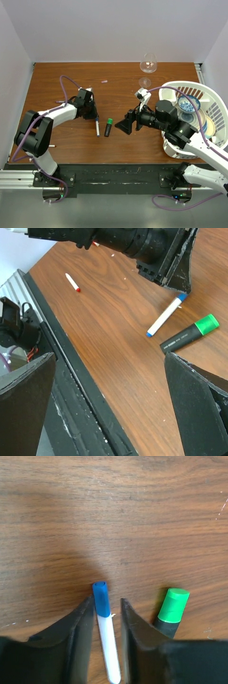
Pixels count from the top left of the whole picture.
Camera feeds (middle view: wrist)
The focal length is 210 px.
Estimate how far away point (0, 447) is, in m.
0.077
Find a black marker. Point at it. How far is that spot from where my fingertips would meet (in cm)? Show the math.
Where the fingertips would meet: at (108, 356), depth ≈ 14.9 cm
Black marker: at (179, 340), depth ≈ 37.1 cm
Forward = object depth - fingertip depth = 37.1 - 14.9 = 22.2 cm
Right of the fingertips ≈ 12.2 cm
Down from the fingertips ≈ -0.2 cm
Total distance = sqrt(forward^2 + right^2 + down^2) = sqrt(22.2^2 + 12.2^2 + (-0.2)^2) = 25.3 cm
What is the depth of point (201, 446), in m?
0.088
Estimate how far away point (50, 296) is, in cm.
58.8
